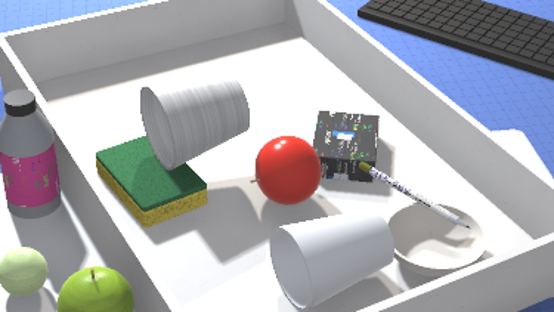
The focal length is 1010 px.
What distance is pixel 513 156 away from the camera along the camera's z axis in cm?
101.9

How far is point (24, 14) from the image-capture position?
1.41 m

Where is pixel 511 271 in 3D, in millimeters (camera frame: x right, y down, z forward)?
(210, 103, 905)

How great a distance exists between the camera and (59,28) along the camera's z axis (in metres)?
1.23

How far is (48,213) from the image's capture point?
104.9cm

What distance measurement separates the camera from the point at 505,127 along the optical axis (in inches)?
47.05

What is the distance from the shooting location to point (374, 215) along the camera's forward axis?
94.4 cm

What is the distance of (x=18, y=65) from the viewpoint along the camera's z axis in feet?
3.76

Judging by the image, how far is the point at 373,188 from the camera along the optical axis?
3.575 feet

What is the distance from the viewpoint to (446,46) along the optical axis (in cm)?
135.2
